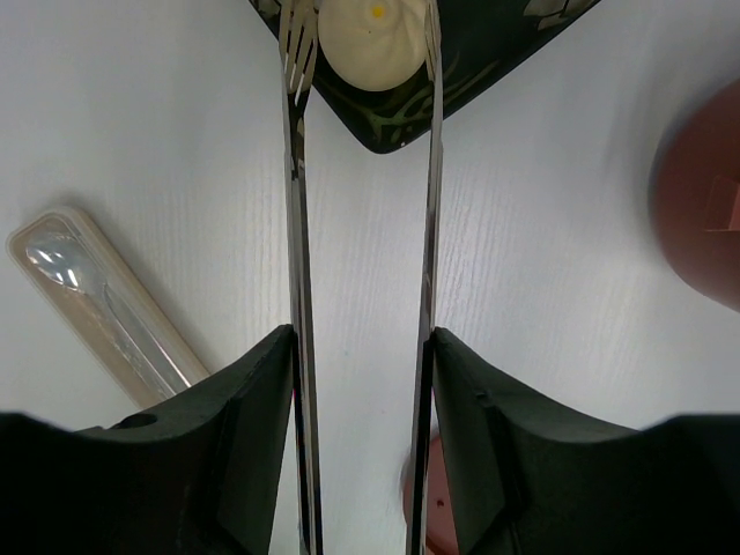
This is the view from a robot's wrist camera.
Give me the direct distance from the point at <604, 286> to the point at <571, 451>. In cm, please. roughly 28.5 centimeters
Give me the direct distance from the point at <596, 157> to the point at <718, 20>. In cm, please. roughly 9.4 centimeters
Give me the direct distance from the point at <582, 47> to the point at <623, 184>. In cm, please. roughly 8.5 centimeters
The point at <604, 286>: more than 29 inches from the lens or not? no
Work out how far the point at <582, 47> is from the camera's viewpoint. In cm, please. roughly 25.7 centimeters
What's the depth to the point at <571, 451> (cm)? roughly 4.9 centimeters
